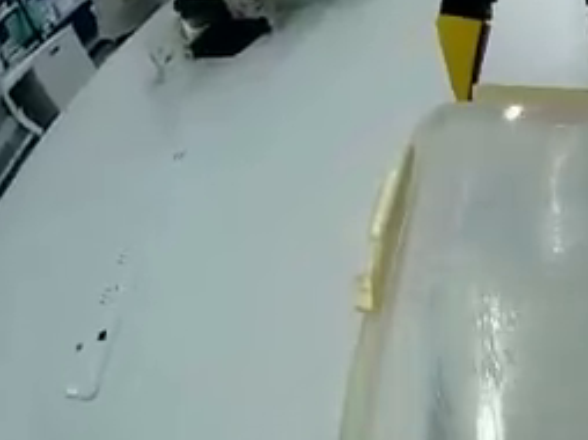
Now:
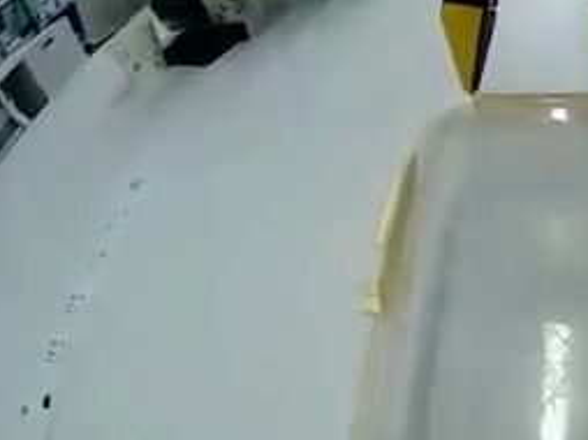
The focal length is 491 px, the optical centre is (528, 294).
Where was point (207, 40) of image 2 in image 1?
[232, 33]
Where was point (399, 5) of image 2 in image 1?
[402, 5]
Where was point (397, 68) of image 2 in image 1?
[409, 50]
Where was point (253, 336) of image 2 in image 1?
[299, 257]
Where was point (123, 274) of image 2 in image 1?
[174, 225]
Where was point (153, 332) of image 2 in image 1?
[207, 265]
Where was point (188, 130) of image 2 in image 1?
[224, 109]
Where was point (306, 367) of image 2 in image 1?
[346, 274]
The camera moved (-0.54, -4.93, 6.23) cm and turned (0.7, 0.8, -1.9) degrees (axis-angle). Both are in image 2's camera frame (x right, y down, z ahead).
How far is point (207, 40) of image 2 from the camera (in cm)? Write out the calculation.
Match in image 1: (232, 33)
Lens distortion: too large to triangulate
Estimated depth ≈ 46.4 cm
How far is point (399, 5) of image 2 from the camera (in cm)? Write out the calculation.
Match in image 1: (402, 5)
Lens distortion: too large to triangulate
Estimated depth ≈ 46.3 cm
